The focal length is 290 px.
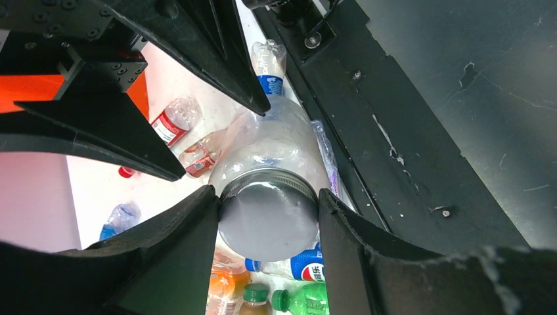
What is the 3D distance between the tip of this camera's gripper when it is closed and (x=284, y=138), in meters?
0.031

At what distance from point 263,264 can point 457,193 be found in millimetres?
307

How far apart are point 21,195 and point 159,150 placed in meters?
0.755

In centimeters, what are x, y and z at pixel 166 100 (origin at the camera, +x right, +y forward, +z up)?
(-25.8, 66.2, 14.3)

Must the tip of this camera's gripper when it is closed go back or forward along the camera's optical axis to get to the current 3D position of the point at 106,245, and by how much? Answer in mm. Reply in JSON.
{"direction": "back", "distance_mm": 73}

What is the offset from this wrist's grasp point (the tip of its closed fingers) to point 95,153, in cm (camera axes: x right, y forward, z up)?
(-11.1, 3.0, 2.1)

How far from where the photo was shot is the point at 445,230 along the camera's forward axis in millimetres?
374

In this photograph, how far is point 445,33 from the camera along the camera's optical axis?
403 mm

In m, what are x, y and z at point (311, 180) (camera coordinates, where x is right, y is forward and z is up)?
(0.017, 0.146, -0.010)

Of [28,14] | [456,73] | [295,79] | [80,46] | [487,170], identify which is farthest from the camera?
[295,79]

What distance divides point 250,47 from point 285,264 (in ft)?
1.347

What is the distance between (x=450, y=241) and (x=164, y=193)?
54.3cm

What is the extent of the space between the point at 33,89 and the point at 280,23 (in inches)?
17.14

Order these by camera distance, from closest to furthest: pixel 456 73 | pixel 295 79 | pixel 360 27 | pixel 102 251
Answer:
pixel 102 251 → pixel 456 73 → pixel 360 27 → pixel 295 79

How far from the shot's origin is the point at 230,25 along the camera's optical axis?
0.559ft

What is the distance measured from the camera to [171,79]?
664 mm

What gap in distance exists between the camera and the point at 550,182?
0.332 meters

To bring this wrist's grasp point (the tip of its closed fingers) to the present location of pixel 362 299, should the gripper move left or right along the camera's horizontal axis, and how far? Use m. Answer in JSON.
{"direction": "right", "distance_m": 0.025}

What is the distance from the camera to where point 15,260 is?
0.121ft

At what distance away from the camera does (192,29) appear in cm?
12.9

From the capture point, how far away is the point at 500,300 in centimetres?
3.0

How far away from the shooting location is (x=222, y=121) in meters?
0.575

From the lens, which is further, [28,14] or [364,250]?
[28,14]

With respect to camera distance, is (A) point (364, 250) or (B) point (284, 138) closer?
(A) point (364, 250)

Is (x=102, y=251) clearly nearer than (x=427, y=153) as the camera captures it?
Yes

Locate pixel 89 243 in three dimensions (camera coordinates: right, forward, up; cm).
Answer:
(-49.0, 73.3, -21.6)

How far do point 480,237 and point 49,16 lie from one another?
0.454 metres
